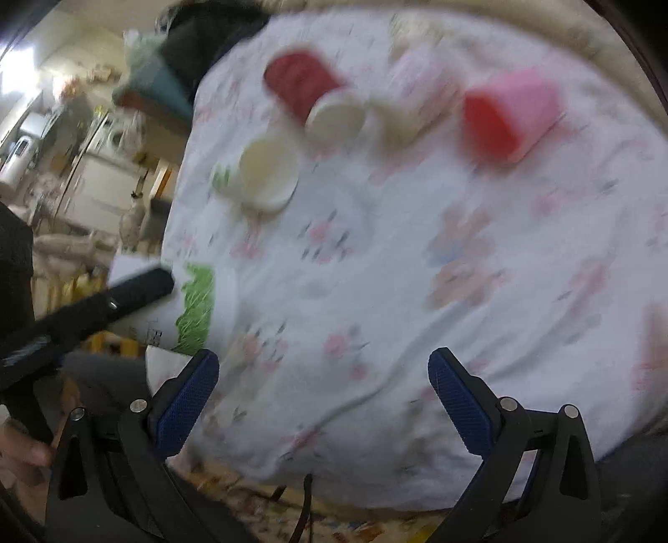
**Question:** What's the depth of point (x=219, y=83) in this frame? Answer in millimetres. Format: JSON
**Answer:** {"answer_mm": 426}

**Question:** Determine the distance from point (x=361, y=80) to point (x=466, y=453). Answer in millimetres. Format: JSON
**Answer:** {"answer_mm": 386}

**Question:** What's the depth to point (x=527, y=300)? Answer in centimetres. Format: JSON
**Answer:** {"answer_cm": 12.5}

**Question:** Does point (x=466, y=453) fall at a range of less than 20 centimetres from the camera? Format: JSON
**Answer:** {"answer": true}

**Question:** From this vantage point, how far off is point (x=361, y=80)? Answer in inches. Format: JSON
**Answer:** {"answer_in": 9.8}

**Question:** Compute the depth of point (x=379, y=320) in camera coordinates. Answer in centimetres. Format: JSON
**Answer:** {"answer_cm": 17.8}

